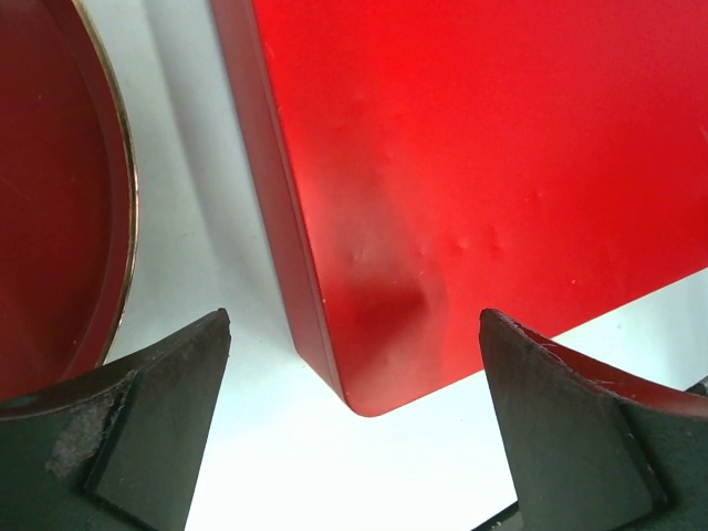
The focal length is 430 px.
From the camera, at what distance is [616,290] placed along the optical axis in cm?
20.6

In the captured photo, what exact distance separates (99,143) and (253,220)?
69 mm

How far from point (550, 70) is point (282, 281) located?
148mm

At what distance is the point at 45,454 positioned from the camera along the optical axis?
6.3 cm

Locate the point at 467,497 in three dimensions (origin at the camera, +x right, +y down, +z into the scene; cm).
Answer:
(7.0, 14.6, 27.4)

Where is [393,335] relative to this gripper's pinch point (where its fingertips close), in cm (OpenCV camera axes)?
(1.5, 0.7, 1.1)

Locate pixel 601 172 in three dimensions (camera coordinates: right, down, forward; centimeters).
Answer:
(11.1, -4.4, 19.6)

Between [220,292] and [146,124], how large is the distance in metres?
0.08

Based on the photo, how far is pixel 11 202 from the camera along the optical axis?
0.531 ft

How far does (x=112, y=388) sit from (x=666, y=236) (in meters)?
0.25

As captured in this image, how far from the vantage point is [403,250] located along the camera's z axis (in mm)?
161

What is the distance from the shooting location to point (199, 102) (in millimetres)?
189

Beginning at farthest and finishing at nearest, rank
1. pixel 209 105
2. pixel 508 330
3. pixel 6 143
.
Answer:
pixel 209 105
pixel 6 143
pixel 508 330

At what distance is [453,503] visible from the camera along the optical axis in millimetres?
270

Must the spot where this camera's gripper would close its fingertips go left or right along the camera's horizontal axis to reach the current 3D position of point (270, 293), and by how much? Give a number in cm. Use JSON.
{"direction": "left", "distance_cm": 4.0}

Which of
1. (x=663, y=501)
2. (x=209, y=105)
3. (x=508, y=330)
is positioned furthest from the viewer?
(x=209, y=105)

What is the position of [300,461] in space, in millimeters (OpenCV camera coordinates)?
(-30, 101, 225)

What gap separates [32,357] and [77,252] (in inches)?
1.76

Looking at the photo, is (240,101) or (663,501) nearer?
(663,501)

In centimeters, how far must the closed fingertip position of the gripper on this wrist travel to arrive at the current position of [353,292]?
1.0

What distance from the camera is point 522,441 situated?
0.361ft

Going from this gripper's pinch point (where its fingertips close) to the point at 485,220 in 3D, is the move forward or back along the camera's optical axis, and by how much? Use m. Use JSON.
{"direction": "forward", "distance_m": 0.024}

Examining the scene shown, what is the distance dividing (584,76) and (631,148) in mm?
43

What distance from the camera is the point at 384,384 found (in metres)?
0.16

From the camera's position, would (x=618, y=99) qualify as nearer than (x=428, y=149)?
No

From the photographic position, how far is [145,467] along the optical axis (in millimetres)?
91

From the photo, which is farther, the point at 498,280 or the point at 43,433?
the point at 498,280
